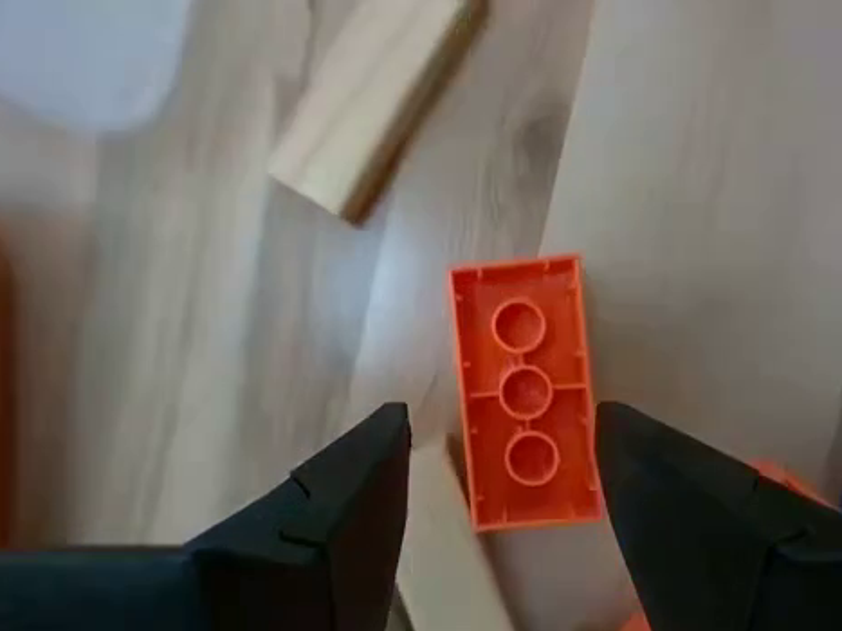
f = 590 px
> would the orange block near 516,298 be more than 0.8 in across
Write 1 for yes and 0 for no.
1
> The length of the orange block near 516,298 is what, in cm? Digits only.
6.4
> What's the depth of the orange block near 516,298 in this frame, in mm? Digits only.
143
